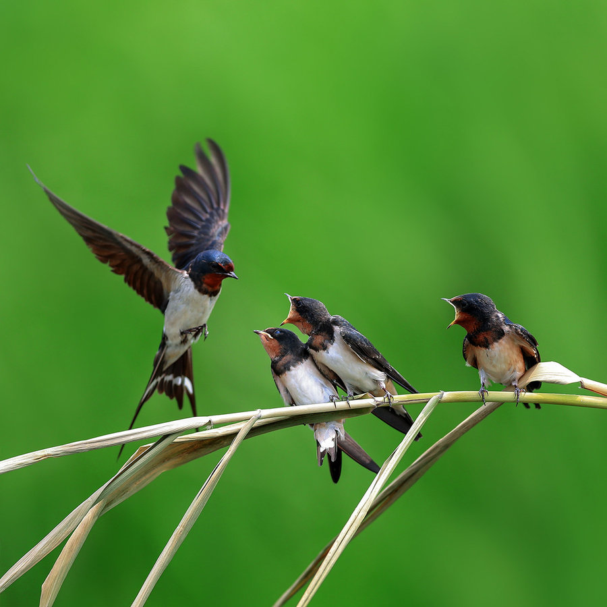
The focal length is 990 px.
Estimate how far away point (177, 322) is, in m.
0.71
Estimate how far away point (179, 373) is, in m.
0.77
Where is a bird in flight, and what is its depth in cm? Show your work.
Pixel: (176, 280)
Opposite edges: (129, 428), (196, 145)
Apparent size = √((196 - 129)² + (428 - 145)²) = 291 px
Physical size ≈ 21.5 cm
Distance from the camera = focal length · physical size / apparent size = 990 · 21.5 / 291 = 73.1 cm
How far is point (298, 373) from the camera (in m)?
0.57
